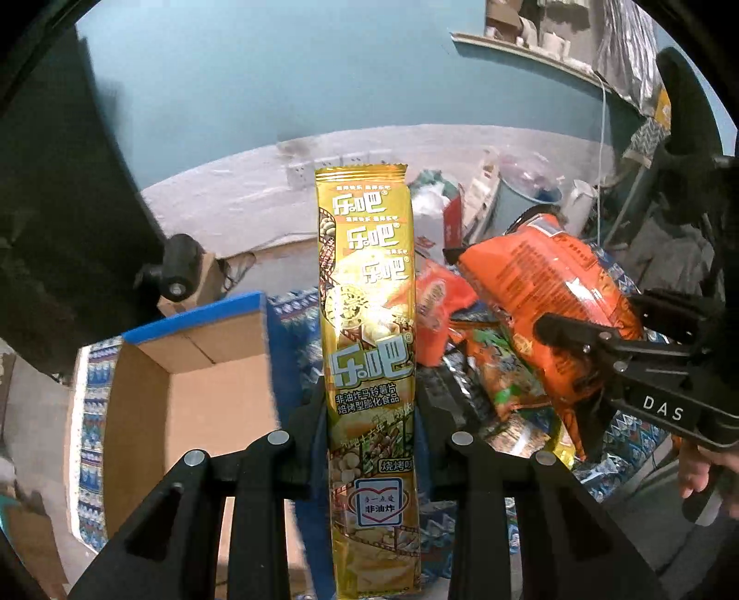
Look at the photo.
is the spot at pixel x=275, y=452 nearer to camera compared to the spot at pixel x=343, y=480
Yes
Is the spot at pixel x=500, y=191 in front of the spot at pixel x=396, y=285, as seen from the camera?
No
For the log: distance between the spot at pixel x=566, y=150 and the spot at pixel x=396, y=285 in mm?
Approximately 1249 mm
the depth at the spot at pixel x=474, y=453 in mm?
Approximately 70 mm
In this picture, how far from the camera is the spot at pixel x=566, y=150 in mm?
Approximately 807 mm
What depth would a depth sensor at the camera report for the spot at pixel x=260, y=261 in mm?
Approximately 991 mm
